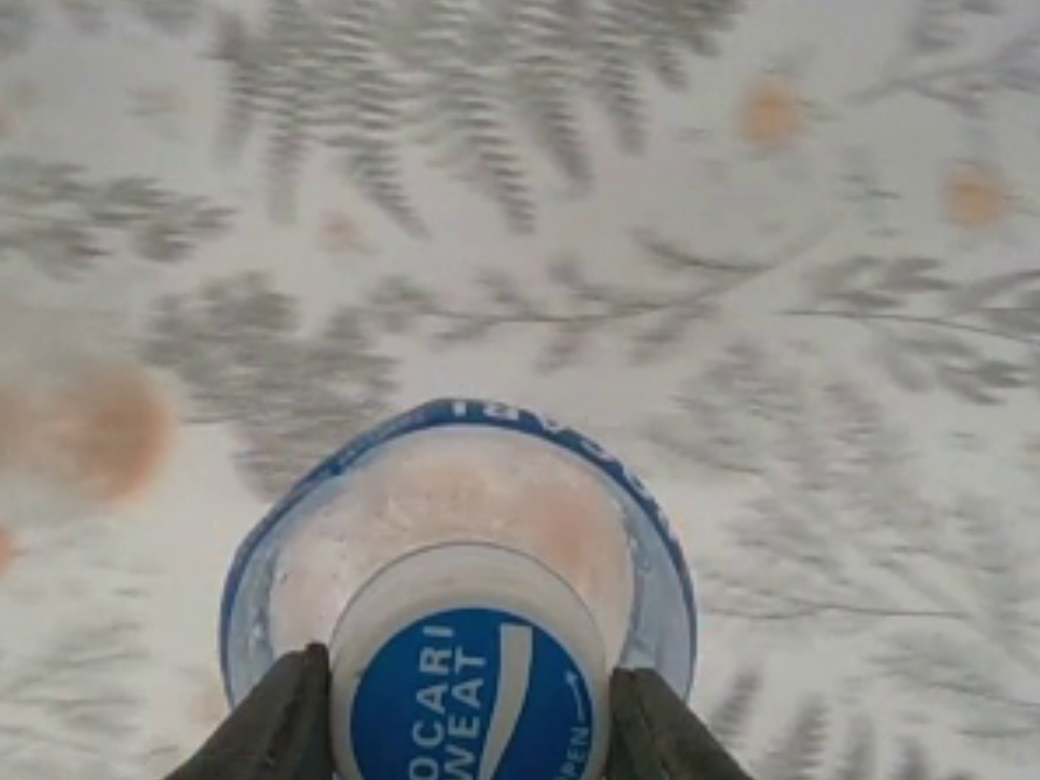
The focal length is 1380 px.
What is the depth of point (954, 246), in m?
0.355
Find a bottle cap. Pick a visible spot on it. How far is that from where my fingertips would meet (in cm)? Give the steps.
Where the fingertips would meet: pixel (477, 689), depth ≈ 14.9 cm
Bottle cap: pixel (467, 655), depth ≈ 13.9 cm
Ahead = object depth - fingertip depth = 13.9 - 14.9 = -1.0 cm
Right of the fingertips ≈ -0.1 cm
Down from the fingertips ≈ -0.5 cm
Distance = √(ahead² + right² + down²) = √((-1.0)² + (-0.1)² + (-0.5)²) = 1.1 cm
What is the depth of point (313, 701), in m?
0.136
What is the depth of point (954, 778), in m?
0.344
